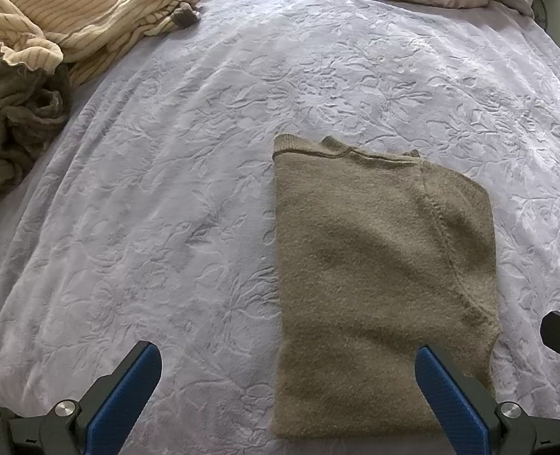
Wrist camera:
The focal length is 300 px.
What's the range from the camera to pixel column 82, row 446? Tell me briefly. The camera sees pixel column 82, row 446 at a depth of 5.3 cm.
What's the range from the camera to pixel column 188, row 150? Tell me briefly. The camera sees pixel column 188, row 150 at a depth of 37.4 cm.
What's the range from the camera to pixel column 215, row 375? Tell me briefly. The camera sees pixel column 215, row 375 at a depth of 25.2 cm.
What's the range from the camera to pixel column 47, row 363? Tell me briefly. The camera sees pixel column 47, row 363 at a depth of 27.2 cm.
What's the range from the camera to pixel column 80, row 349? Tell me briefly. The camera sees pixel column 80, row 349 at a depth of 27.3 cm.
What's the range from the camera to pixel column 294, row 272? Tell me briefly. The camera sees pixel column 294, row 272 at a depth of 24.8 cm.
